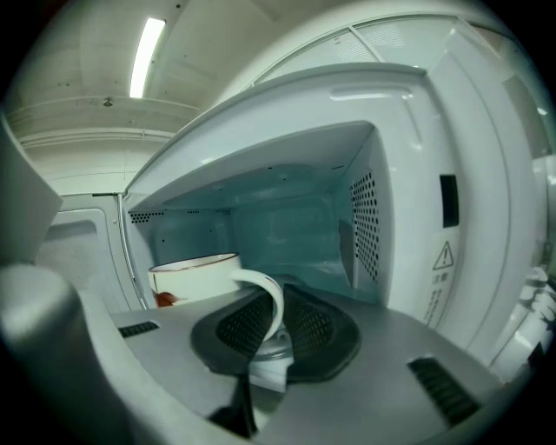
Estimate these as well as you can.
In the depth comparison of the surface at (x=317, y=295) and the surface at (x=287, y=259), the closer one is the surface at (x=317, y=295).
Going straight from the surface at (x=287, y=259) to the surface at (x=294, y=245) covers 4 centimeters.
Measured from the camera, the surface at (x=186, y=169) is 7 centimeters away.
